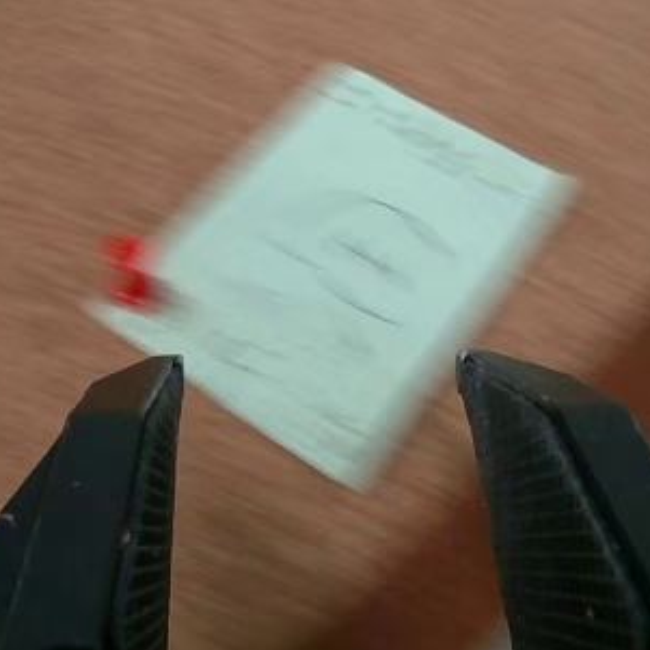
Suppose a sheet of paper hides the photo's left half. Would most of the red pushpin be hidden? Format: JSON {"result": "yes"}
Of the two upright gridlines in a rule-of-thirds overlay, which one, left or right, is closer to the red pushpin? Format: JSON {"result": "left"}
